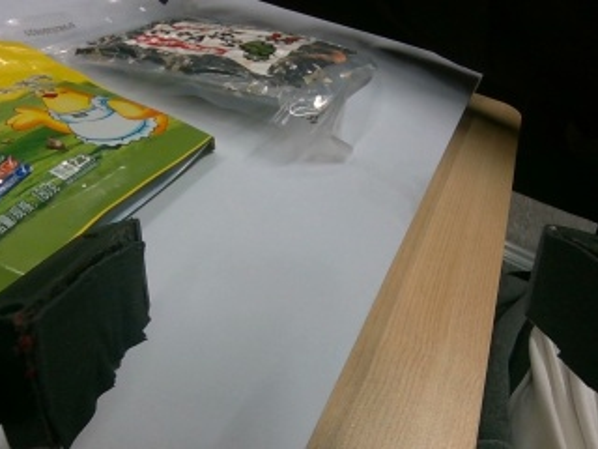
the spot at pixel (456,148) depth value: 34.2 cm
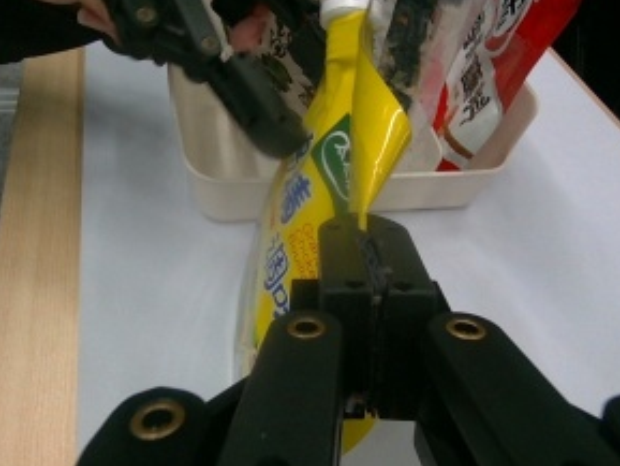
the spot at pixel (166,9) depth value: 16.3 cm
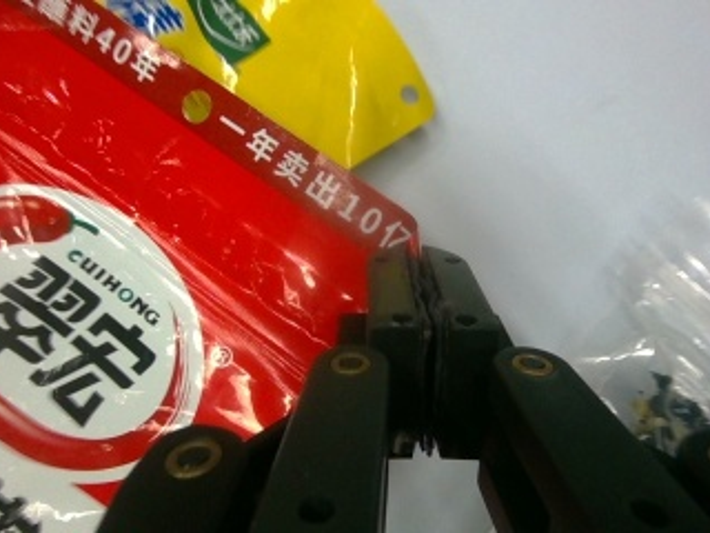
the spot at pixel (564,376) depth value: 6.8 cm
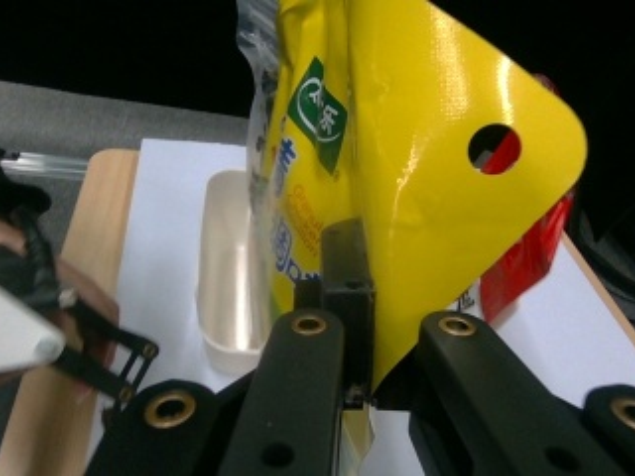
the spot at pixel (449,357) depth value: 6.5 cm
